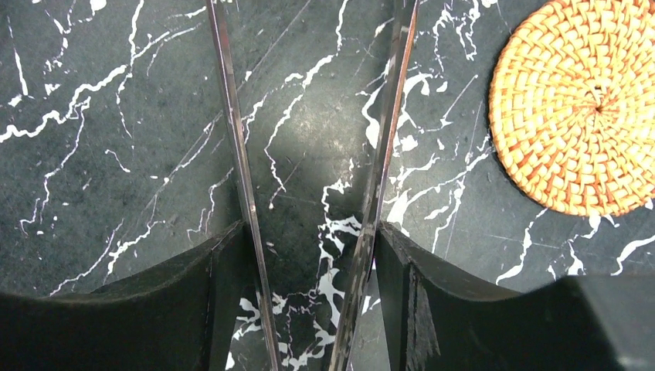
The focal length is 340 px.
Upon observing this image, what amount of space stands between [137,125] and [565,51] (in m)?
0.20

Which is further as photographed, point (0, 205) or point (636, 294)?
point (0, 205)

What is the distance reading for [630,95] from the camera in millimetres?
158

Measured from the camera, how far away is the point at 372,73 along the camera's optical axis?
152 mm

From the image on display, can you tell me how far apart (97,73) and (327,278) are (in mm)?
136

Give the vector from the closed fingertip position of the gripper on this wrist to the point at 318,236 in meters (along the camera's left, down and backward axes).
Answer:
(-0.003, 0.004, -0.007)

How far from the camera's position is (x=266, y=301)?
0.16 m

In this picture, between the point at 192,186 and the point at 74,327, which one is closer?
the point at 74,327

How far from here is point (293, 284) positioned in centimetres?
15.7

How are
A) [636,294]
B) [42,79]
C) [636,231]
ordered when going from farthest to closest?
[636,231] > [42,79] > [636,294]

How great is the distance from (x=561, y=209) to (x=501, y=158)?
0.128 ft

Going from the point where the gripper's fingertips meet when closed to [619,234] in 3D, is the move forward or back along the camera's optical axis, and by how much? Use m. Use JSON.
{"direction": "forward", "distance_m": 0.020}

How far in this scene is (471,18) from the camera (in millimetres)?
154

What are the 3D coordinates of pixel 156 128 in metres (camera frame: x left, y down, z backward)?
(0.075, -0.026, -0.146)

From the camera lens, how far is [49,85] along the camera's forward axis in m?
0.14

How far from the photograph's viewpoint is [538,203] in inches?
6.46

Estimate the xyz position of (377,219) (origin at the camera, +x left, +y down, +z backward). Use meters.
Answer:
(-0.023, 0.014, -0.156)

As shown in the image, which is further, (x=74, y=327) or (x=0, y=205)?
(x=0, y=205)

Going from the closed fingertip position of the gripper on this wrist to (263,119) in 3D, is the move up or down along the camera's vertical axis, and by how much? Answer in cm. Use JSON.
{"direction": "up", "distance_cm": 4.9}

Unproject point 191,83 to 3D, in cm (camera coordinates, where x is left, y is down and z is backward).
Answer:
(6.0, -4.6, -14.6)

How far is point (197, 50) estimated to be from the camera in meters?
0.14

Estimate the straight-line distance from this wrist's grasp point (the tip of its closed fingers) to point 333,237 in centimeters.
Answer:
1.4

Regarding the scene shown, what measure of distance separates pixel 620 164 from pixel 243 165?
0.18 m

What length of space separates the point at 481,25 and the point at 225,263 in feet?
0.50

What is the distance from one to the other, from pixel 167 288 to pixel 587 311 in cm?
7.5

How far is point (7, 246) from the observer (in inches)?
5.70

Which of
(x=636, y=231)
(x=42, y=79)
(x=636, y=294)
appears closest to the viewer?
(x=636, y=294)
